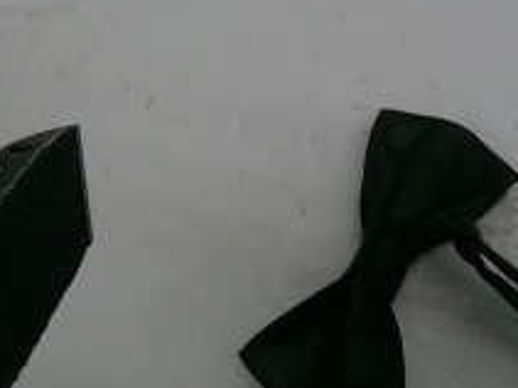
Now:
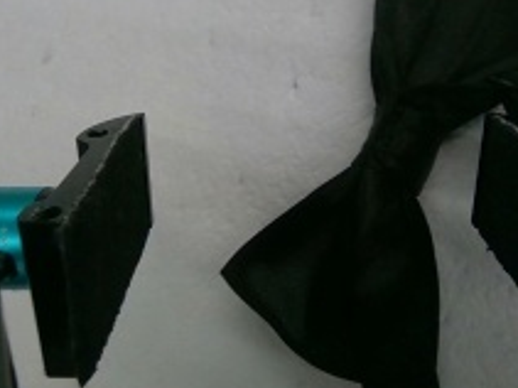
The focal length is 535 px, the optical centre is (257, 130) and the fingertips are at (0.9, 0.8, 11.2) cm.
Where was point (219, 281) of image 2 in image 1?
[237, 362]
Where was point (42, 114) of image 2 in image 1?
[101, 218]
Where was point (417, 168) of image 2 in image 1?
[391, 283]
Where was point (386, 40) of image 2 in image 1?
[372, 184]
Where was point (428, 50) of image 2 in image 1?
[401, 194]
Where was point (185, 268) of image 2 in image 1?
[208, 353]
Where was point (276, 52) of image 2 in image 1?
[289, 185]
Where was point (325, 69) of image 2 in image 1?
[326, 202]
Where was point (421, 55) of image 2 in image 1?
[396, 197]
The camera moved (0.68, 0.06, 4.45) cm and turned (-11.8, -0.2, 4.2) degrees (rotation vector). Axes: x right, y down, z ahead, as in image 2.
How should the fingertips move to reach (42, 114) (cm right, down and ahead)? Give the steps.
In image 1: (101, 218)
Lens distortion: small
With the camera's turn undone = (101, 218) rotated by (11.8, 0.2, -4.2) degrees = (108, 118)
Parallax in x = 108 − 42 = 66 px
Pixels from centre = 108 − 257 = -149 px
Depth = (focal length × move right − pixels from centre × move ahead) ÷ parallax = (535 × 0.68 − (-149) × 4.45) ÷ 66 = (363.8 − (-663.05)) ÷ 66 = 1026.85 ÷ 66 = 15.6 cm
Right of the camera = (x − centre x) × depth ÷ focal length = (42 − 257) × 15.6 ÷ 535 = -6.3 cm
Down from the camera = (y − centre y) × depth ÷ focal length = (114 − 130) × 15.6 ÷ 535 = -0.5 cm
Offset = (right, down, depth) − fingertips = (-6.3, -0.5, 15.6) − (0.9, 0.8, 11.2) = (-7.2, -1.3, 4.4) cm
Between the fingers? no
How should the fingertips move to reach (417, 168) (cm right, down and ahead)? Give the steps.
In image 1: (391, 283)
Lens distortion: small
With the camera's turn undone = (391, 283) rotated by (11.8, 0.2, -4.2) degrees = (395, 159)
Parallax in x = 395 − 417 = -22 px
Pixels from centre = 395 − 257 = 138 px
Depth = (focal length × move right − pixels from centre × move ahead) ÷ parallax = (535 × 0.68 − 138 × 4.45) ÷ (-22) = (363.8 − 614.1) ÷ (-22) = -250.3 ÷ (-22) = 11.4 cm
Right of the camera = (x − centre x) × depth ÷ focal length = (417 − 257) × 11.4 ÷ 535 = 3.4 cm
Down from the camera = (y − centre y) × depth ÷ focal length = (168 − 130) × 11.4 ÷ 535 = 0.8 cm
Offset = (right, down, depth) − fingertips = (3.4, 0.8, 11.4) − (0.9, 0.8, 11.2) = (2.5, 0.0, 0.2) cm
Between the fingers? maybe
